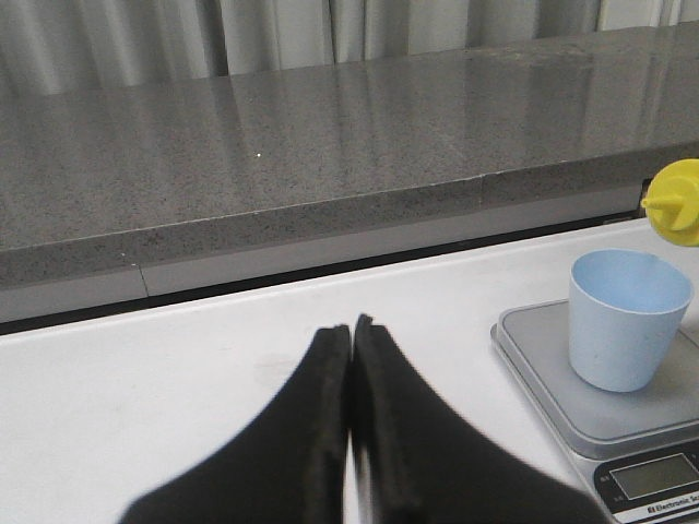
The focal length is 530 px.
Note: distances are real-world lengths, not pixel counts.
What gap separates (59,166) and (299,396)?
709 mm

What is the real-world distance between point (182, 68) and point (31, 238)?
2.129 feet

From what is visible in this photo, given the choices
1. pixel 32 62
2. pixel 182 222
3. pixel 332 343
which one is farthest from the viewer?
pixel 32 62

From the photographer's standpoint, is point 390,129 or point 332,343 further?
point 390,129

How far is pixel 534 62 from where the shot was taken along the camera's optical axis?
39.13 inches

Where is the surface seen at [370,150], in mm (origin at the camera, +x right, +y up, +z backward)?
(25, 109, -662)

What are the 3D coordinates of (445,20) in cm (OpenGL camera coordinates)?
(20.0, 46.0, -113.8)

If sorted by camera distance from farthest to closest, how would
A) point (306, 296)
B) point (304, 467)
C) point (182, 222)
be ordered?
point (306, 296), point (182, 222), point (304, 467)

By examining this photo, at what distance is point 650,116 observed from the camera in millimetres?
703

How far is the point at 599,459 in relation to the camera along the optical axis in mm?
361

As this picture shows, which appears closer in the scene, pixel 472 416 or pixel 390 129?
pixel 472 416

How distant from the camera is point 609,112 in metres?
0.722

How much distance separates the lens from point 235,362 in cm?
49.2

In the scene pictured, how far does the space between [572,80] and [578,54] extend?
198mm

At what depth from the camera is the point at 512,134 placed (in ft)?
2.217

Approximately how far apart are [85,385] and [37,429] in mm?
51

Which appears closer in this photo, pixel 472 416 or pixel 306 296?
pixel 472 416

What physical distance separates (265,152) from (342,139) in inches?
4.00

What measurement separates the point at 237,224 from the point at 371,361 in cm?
46.0

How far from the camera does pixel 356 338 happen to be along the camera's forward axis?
11.2cm

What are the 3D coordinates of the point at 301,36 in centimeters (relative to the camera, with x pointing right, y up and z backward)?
(-9.6, 40.1, -107.2)

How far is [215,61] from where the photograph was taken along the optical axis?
107.3 cm

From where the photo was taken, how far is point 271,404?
0.275ft
